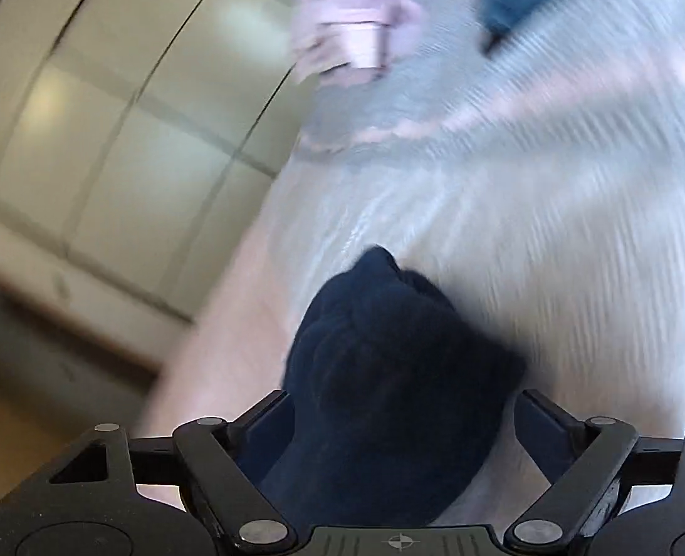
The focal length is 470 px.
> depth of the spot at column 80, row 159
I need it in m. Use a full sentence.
The spot at column 80, row 159 lies at roughly 1.89 metres from the camera.
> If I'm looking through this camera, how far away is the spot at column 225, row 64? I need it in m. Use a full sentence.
From the lens, the spot at column 225, row 64 is about 1.88 metres away.
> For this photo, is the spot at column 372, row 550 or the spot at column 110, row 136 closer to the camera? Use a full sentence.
Looking at the spot at column 372, row 550 and the spot at column 110, row 136, the camera sits closer to the spot at column 372, row 550.
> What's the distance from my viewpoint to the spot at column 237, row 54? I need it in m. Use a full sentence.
The distance from the camera to the spot at column 237, row 54 comes out to 1.87 metres.
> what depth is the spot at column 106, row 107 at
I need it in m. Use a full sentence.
The depth of the spot at column 106, row 107 is 1.84 metres.
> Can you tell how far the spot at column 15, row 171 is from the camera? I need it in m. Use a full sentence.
The camera is separated from the spot at column 15, row 171 by 1.84 metres.
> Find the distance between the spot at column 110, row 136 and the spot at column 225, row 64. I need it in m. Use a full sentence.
Measured point to point, the spot at column 110, row 136 and the spot at column 225, row 64 are 0.62 metres apart.
